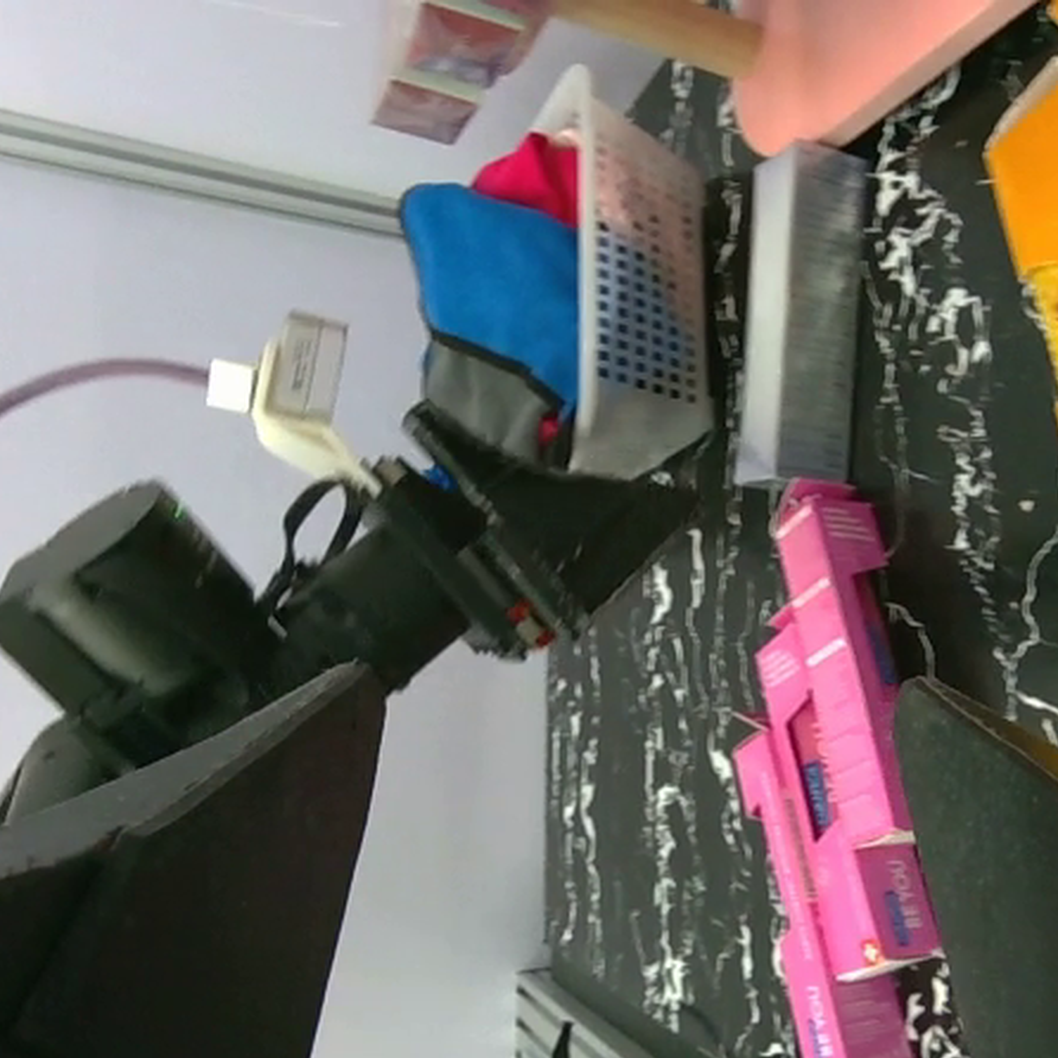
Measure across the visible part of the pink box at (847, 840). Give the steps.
Real size: about 15.9 cm
Edge pixels: (773, 642), (895, 966)
Size in pixels = sqrt((895 - 773)^2 + (966 - 642)^2) = 346 px
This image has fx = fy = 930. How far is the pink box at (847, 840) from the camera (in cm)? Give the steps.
Distance from the camera = focal length * real size / size in pixels = 930 * 15.9 / 346 = 42.7 cm
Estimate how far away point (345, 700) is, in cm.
13.5
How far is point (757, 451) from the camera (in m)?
0.46
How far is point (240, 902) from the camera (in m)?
0.10
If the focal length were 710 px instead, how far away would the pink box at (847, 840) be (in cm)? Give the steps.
Distance from the camera = focal length * real size / size in pixels = 710 * 15.9 / 346 = 32.6 cm
